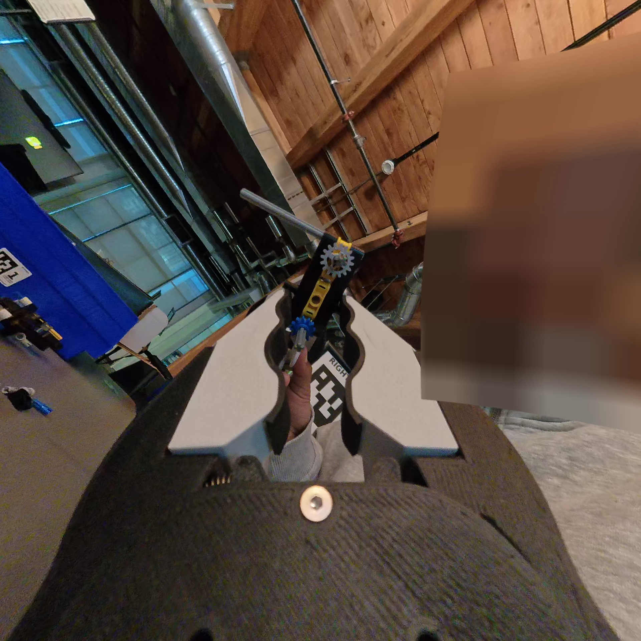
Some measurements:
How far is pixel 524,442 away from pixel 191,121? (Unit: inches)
The distance of pixel 524,442 from pixel 191,121 is about 199.8 in.

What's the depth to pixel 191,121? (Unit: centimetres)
The camera sees pixel 191,121 at a depth of 383.5 cm.

